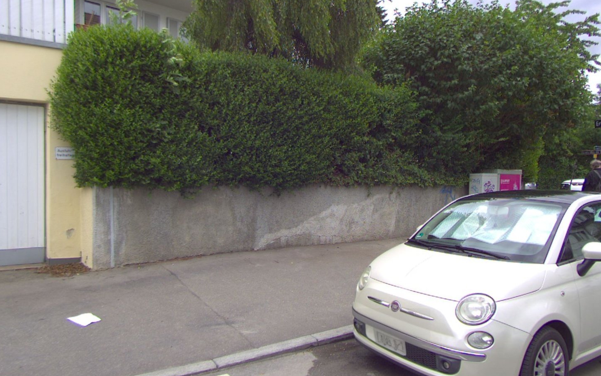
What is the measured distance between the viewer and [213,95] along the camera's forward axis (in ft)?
22.0

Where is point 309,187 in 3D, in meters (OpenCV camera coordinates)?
(0.16, -0.01, 7.99)

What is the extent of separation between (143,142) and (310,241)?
3.65 meters

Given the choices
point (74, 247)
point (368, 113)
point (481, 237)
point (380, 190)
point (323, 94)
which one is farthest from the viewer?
point (380, 190)

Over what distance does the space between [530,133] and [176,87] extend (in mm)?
8300

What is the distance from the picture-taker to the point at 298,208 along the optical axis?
25.9 ft

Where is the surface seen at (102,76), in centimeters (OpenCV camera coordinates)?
(-283, -153, 569)

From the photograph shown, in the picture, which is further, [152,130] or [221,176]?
[221,176]

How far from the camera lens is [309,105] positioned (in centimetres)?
751

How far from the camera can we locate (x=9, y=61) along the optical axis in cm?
584

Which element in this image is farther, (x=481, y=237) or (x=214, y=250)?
(x=214, y=250)

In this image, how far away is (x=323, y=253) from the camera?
7.31m

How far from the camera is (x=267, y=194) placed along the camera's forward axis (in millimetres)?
7511

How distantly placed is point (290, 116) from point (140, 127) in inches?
102

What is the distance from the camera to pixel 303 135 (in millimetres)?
7474

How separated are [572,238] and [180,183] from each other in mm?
5148

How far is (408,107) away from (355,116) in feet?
6.00

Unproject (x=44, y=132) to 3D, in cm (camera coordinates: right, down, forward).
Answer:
(-399, -82, 614)

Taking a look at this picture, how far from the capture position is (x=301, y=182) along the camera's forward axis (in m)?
7.80

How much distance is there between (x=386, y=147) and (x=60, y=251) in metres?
6.59

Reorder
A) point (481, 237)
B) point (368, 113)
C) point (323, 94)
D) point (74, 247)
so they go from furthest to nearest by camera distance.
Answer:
point (368, 113), point (323, 94), point (74, 247), point (481, 237)

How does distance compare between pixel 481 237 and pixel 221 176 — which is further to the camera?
pixel 221 176

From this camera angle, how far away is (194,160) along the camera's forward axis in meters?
6.58
